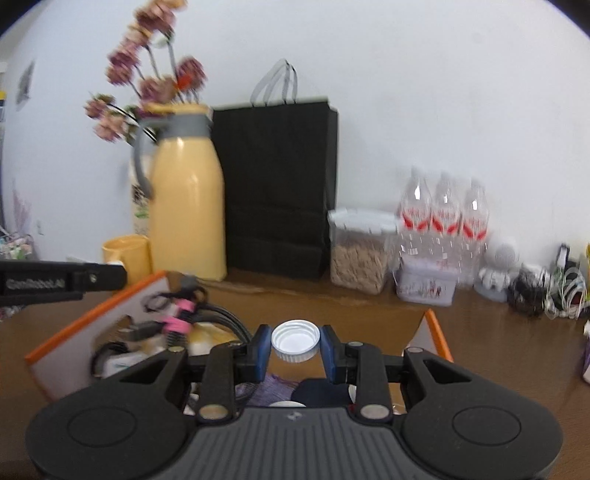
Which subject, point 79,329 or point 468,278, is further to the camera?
point 468,278

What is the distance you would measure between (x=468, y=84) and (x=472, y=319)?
1.545 ft

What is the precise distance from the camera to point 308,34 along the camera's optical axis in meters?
0.447

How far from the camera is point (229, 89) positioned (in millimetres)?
543

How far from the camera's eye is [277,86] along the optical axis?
1.679 ft

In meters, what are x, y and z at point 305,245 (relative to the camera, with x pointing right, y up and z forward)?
(0.017, 0.037, 0.496)

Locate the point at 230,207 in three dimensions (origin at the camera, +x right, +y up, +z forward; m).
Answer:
(-0.130, 0.118, 0.528)

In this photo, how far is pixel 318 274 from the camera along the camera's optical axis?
1.646 ft

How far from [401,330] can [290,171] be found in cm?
32.7

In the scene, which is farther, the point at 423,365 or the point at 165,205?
the point at 165,205

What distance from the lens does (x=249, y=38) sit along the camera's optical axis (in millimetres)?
481

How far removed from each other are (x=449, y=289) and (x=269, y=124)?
0.435m

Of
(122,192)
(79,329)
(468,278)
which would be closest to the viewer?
(79,329)

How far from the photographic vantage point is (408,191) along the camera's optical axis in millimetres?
500

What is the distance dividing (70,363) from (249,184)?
425mm

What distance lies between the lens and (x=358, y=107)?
0.485 metres

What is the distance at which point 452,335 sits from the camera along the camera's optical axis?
0.345 m

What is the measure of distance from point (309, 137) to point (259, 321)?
312mm

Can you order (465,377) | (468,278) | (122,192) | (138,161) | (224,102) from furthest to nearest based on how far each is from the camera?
(122,192), (224,102), (468,278), (138,161), (465,377)

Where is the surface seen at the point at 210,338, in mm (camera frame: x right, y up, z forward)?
(-68, -57, 209)

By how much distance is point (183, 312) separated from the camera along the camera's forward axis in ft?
0.597

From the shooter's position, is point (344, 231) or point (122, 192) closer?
point (344, 231)

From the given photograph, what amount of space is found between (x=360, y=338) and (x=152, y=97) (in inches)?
20.88
